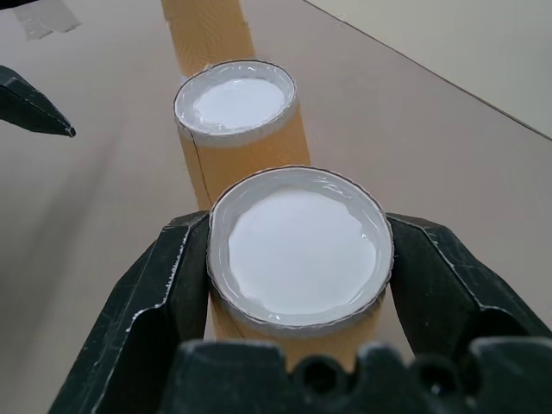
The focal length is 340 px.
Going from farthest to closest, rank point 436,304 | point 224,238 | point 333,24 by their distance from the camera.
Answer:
point 333,24 > point 224,238 > point 436,304

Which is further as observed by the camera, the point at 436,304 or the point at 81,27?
the point at 81,27

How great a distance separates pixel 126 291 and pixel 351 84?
0.265 metres

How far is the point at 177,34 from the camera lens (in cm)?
24.5

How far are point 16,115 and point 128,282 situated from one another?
16.8 centimetres

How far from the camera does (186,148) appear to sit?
0.143 m

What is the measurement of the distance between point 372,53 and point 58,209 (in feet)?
0.934

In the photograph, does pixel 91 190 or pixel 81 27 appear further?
pixel 81 27

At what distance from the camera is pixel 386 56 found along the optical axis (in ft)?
0.997

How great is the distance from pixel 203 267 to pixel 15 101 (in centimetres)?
16.0

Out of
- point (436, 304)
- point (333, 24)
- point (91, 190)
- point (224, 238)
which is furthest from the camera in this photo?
point (333, 24)

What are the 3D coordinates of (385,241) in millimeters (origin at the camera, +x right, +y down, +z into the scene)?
(29, 9, 85)

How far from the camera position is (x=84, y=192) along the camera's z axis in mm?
232

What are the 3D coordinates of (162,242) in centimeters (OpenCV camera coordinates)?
(-2.4, 0.8, 7.6)

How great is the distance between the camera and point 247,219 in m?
0.095

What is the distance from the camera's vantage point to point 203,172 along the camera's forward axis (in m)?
0.144

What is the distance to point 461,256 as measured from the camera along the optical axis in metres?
0.069

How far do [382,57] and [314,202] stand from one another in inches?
10.26

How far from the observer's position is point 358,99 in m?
0.267

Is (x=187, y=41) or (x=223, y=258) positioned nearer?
(x=223, y=258)

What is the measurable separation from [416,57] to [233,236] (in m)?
0.281

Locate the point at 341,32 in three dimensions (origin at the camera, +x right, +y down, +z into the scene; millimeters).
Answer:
(70, -174, 341)

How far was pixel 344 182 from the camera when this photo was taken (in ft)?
0.321
